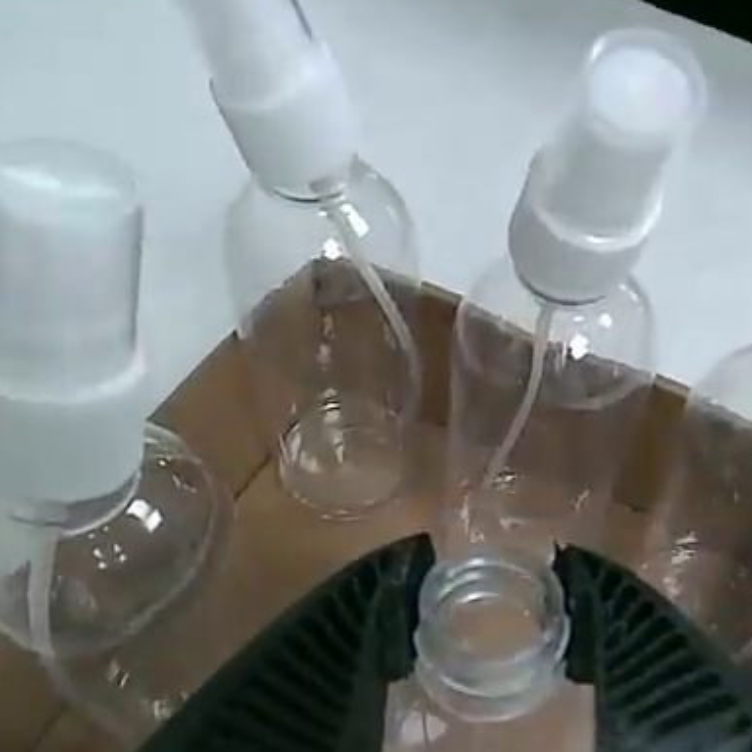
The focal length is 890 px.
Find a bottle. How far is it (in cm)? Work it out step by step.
Location: (324, 273)
Edge pixels: (225, 256), (410, 223)
Size in the image = sqrt((410 - 225)^2 + (256 - 223)^2) = 188 px
Actual size ≈ 3.9 cm
Depth = focal length * actual size / size in the image = 890 * 3.9 / 188 = 18.5 cm
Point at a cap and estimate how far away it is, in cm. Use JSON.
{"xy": [49, 429], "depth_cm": 11.6}
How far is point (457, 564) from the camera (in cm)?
13.0
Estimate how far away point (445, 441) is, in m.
0.264
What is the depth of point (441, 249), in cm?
31.2
